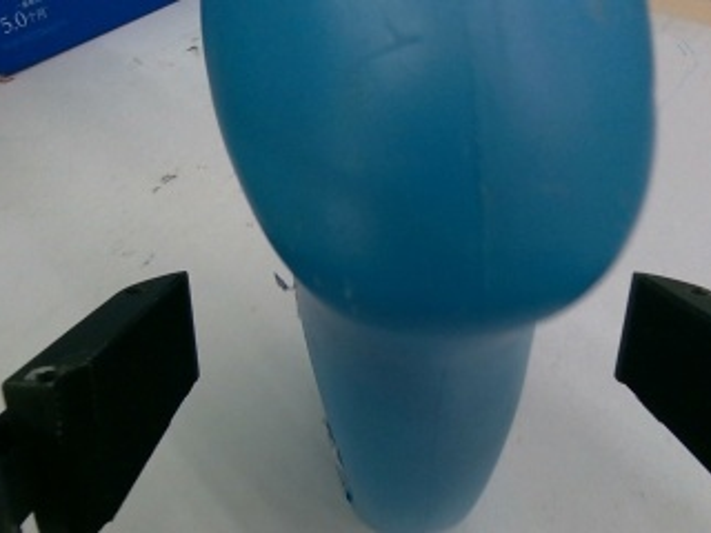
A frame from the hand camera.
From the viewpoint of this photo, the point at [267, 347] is 21 centimetres away.
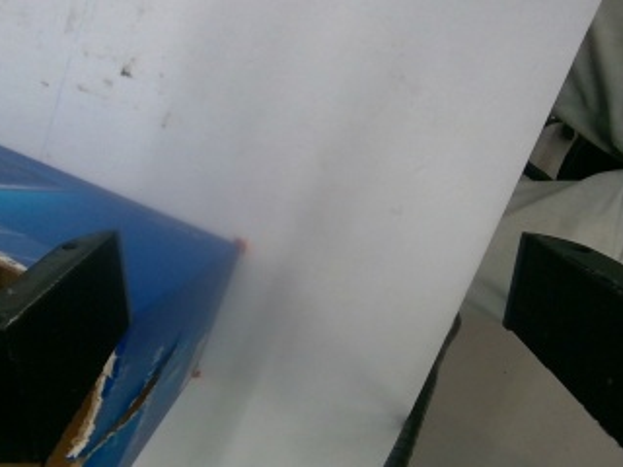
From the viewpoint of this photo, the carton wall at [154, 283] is 16 centimetres away.
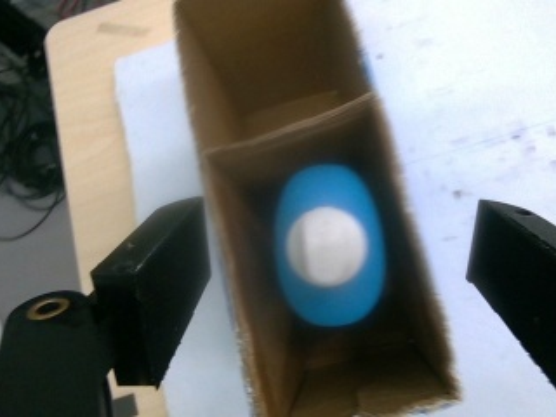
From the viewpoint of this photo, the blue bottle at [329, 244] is 15 centimetres away.
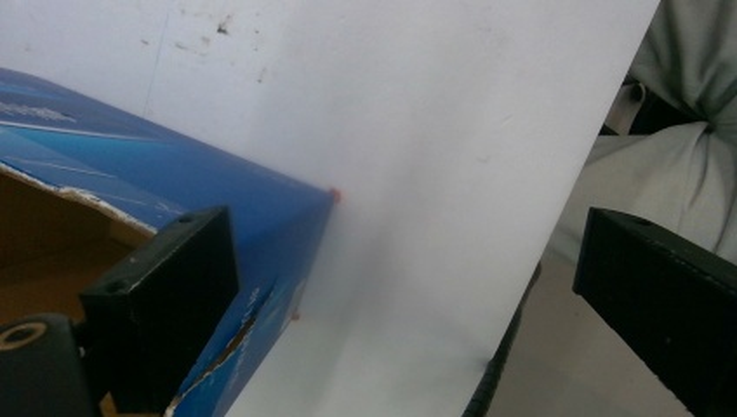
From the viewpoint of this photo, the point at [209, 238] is 9 centimetres away.
